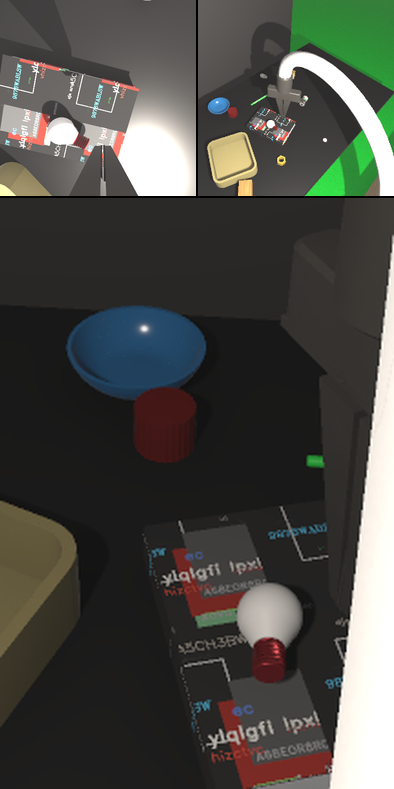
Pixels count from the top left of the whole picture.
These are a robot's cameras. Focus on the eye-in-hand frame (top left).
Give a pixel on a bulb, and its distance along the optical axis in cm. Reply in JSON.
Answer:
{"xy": [65, 133], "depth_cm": 21.0}

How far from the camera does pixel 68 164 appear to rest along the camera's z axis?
0.930 feet

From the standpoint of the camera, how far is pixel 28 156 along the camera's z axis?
11.10 inches

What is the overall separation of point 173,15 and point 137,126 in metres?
0.167

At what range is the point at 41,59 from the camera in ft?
0.820

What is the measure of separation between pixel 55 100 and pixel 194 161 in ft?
0.798

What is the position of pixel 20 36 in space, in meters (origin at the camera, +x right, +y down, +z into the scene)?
(-0.108, -0.086, 0.244)

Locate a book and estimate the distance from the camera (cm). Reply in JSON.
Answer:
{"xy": [55, 98], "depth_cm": 23.4}

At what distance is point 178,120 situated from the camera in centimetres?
26.4

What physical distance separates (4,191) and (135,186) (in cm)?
19.8

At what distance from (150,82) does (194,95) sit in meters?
0.070

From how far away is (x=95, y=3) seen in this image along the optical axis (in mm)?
233

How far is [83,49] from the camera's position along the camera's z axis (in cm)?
24.6

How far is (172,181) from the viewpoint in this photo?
0.940ft

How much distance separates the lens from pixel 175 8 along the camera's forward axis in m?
0.232

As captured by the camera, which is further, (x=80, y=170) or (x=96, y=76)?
(x=80, y=170)

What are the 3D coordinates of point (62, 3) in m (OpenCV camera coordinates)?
(-0.048, -0.127, 0.234)
